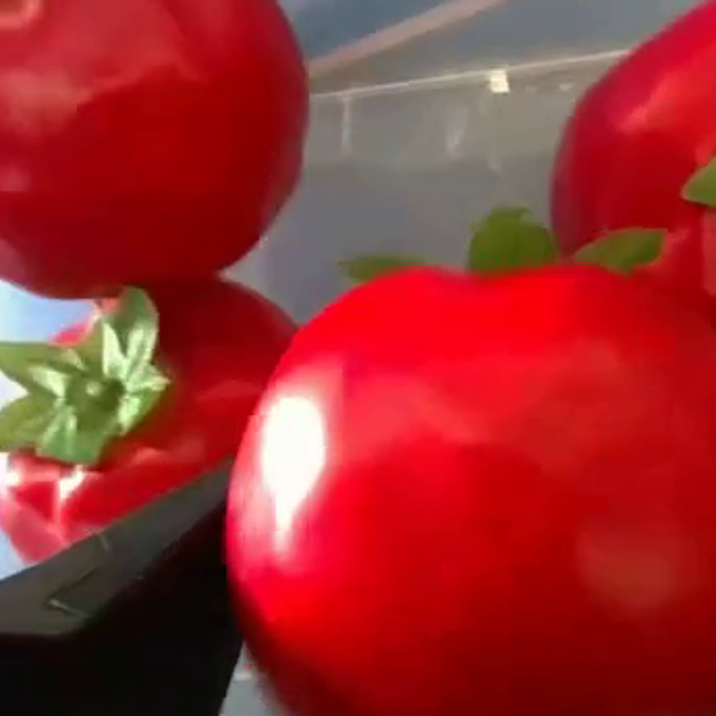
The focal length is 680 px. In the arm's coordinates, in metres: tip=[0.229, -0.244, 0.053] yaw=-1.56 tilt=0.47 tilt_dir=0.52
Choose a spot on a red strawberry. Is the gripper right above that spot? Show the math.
Red strawberry: pixel (515, 519)
Going straight down, the gripper lands at: (504, 490)
Gap right in the image ≈ 0.008 m
Gap up in the image ≈ 0.003 m
Image right, in the arm's axes = (cos(yaw), sin(yaw)) = (cos(-1.56), sin(-1.56)) = (0.011, -1.000)
Image up, in the arm's axes = (-sin(yaw), cos(yaw)) = (1.000, 0.011)
Move = gap right × image right + gap up × image up = 0.008 × (0.011, -1.000) + 0.003 × (1.000, 0.011) = (0.003, -0.008) m
Target = tip + move = (0.229, -0.244) + (0.003, -0.008) = (0.232, -0.252) m
Distance to move = √(0.003² + (-0.008)²) = 0.009 m
Lined up (within 0.02 m)? 0.009 < 0.02, so yes
